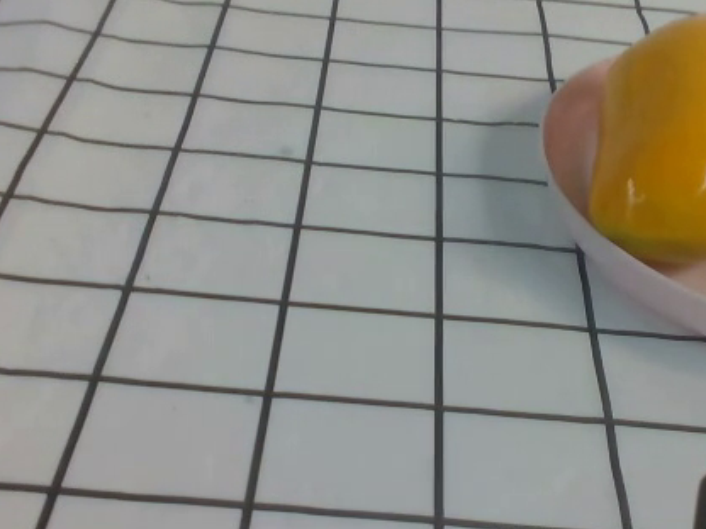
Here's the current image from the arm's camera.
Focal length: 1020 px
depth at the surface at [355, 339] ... 31 centimeters.
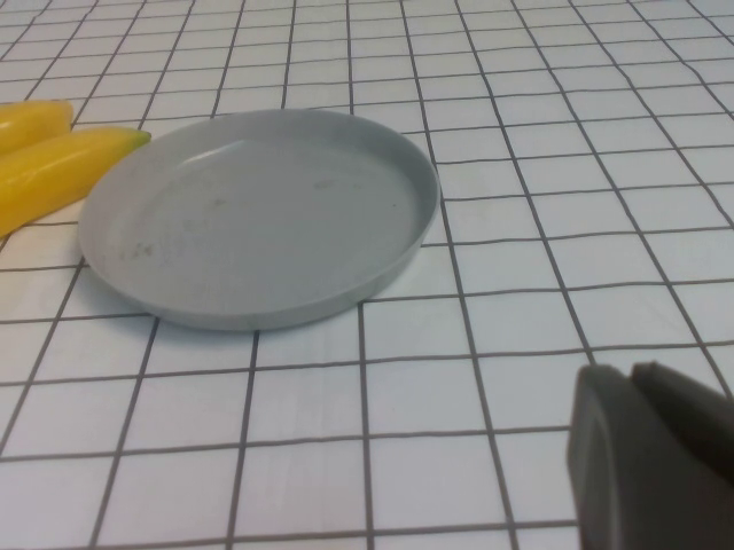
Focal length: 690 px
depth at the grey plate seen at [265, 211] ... 39 centimeters.
